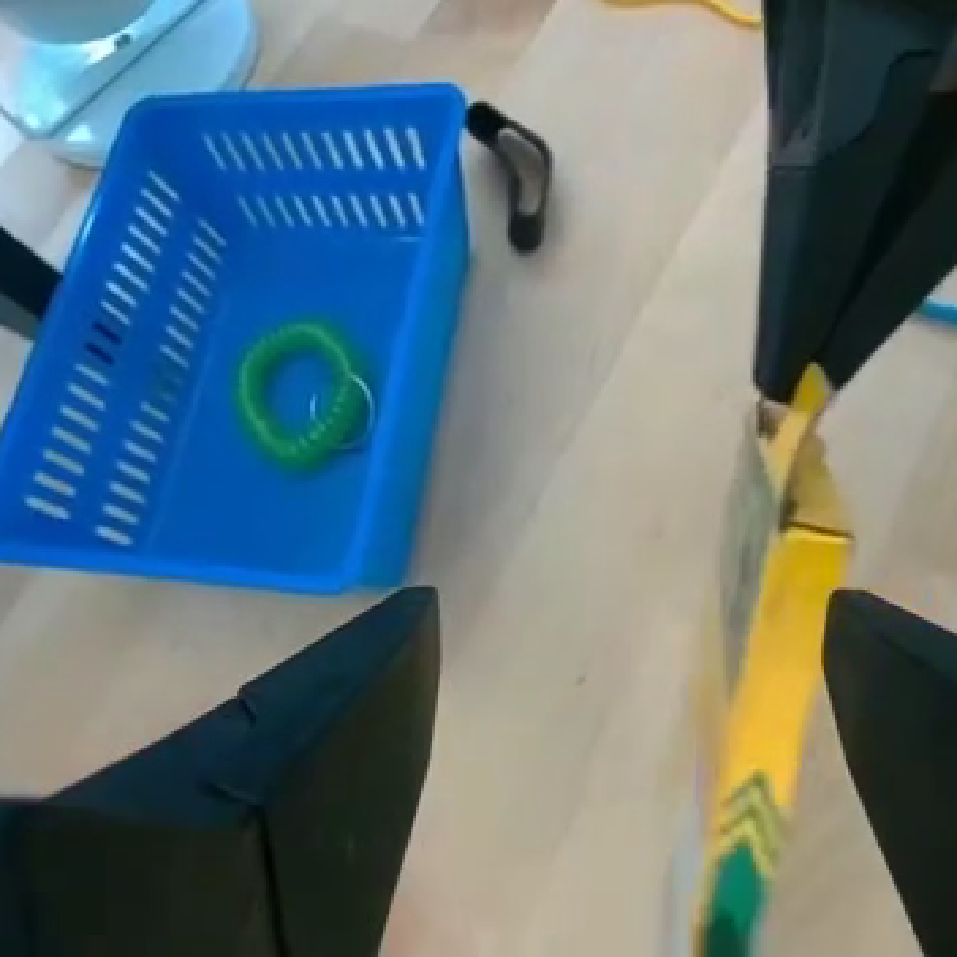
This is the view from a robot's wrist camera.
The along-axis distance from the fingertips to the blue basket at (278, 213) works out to 9 inches.
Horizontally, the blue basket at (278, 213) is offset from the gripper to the left.
